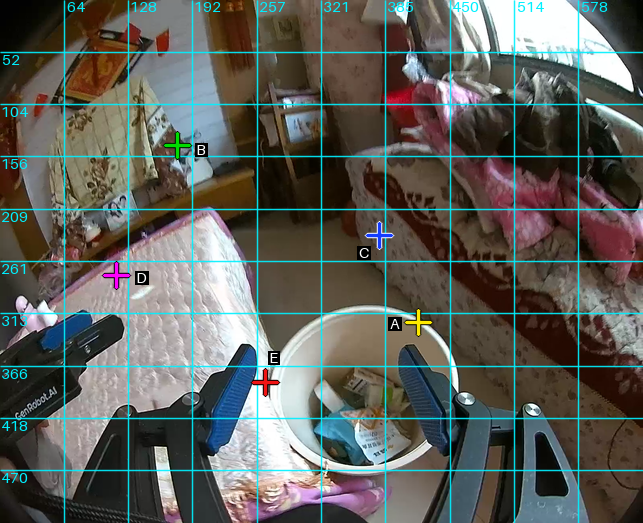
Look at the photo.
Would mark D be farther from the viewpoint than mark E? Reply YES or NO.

YES.

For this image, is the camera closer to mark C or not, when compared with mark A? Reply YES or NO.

NO.

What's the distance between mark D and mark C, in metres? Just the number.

0.880

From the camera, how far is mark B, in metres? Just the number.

1.181

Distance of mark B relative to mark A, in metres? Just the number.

1.642

